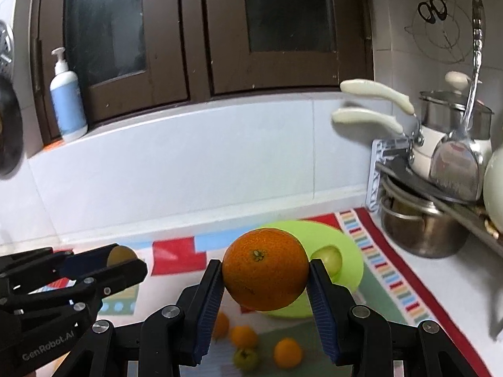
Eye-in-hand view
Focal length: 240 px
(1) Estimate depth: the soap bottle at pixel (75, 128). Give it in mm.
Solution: 341 millimetres
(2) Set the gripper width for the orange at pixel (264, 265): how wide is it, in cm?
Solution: 4.0 centimetres
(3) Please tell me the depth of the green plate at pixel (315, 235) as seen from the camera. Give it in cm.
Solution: 44.1 centimetres
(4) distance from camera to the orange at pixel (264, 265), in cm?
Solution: 10.1 centimetres
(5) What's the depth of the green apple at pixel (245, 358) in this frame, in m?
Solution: 0.233 metres
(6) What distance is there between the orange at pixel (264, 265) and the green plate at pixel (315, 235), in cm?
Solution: 35.4 centimetres
